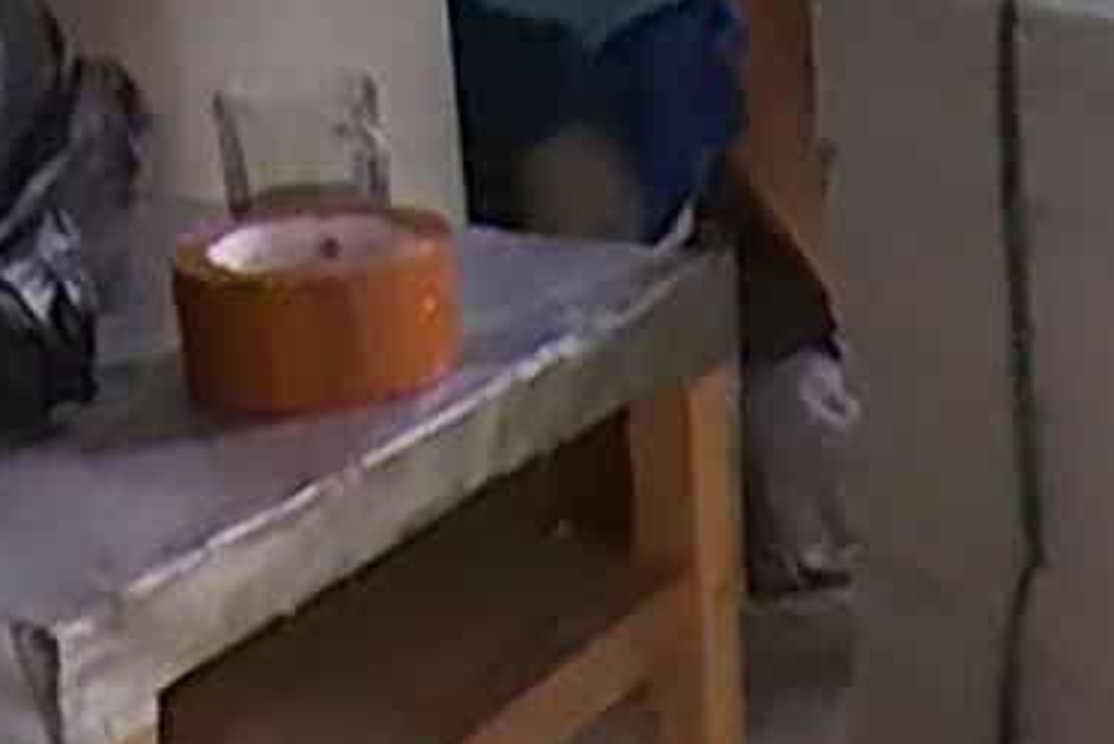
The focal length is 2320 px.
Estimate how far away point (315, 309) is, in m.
0.852
